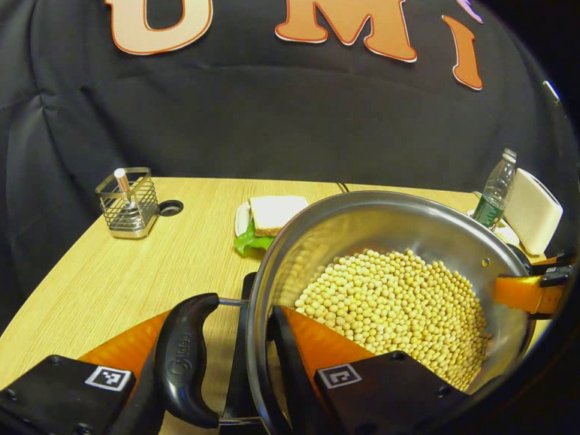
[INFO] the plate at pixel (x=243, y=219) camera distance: 421 millimeters.
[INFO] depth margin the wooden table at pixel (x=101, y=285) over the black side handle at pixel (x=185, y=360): 188 millimeters.
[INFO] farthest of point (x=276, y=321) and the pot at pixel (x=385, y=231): The pot at pixel (x=385, y=231).
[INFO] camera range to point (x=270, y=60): 430 millimeters.
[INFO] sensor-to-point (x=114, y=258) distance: 307 millimeters.
